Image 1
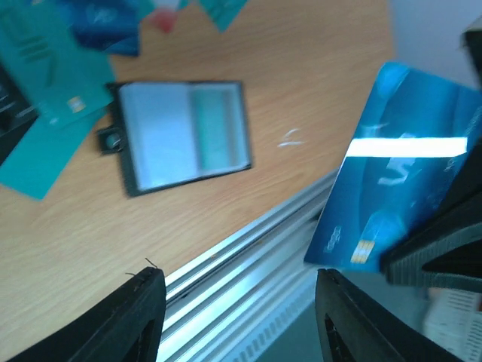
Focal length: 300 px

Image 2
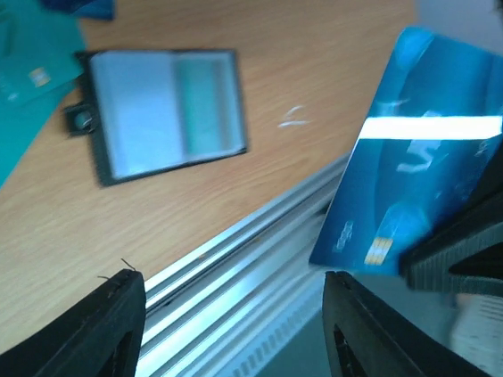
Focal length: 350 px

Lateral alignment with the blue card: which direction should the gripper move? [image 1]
Right
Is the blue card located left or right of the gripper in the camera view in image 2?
Right
